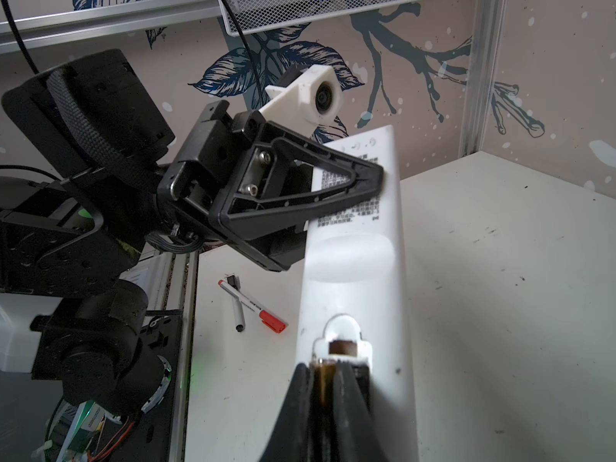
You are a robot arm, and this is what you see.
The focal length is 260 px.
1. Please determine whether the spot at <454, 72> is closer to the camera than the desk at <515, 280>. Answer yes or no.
No.
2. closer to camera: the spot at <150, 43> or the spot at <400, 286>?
The spot at <400, 286>.
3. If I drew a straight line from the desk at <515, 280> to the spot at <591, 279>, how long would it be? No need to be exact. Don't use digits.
Nine centimetres.
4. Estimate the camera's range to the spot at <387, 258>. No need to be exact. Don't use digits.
Eleven centimetres.
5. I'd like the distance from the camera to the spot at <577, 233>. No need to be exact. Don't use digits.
Thirty-seven centimetres.
